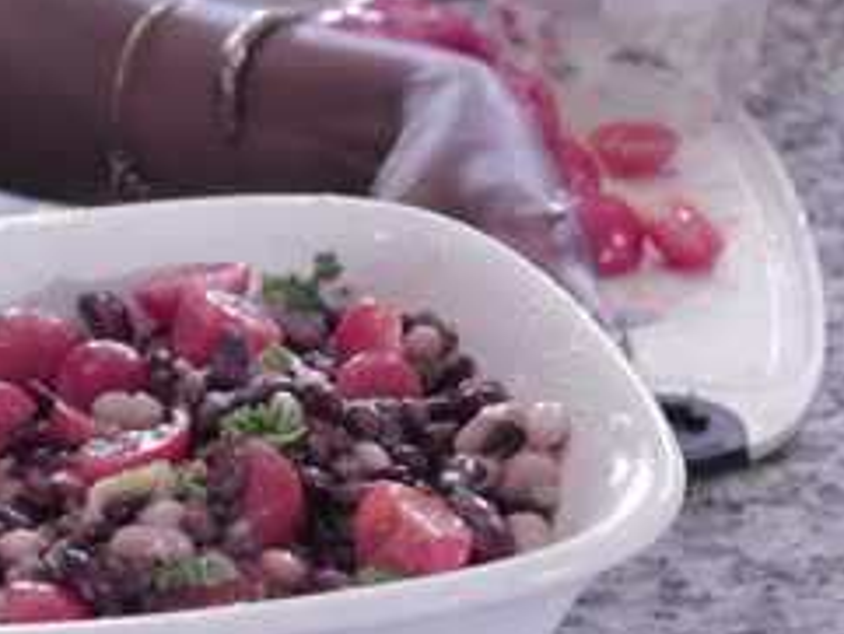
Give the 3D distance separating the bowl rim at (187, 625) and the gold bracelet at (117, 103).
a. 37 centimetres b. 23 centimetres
a
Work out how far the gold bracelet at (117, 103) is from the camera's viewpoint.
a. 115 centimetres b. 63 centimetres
a
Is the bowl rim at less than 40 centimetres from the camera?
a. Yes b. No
b
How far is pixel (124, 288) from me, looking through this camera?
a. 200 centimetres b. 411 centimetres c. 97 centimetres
c
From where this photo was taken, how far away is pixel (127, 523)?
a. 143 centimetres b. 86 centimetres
b
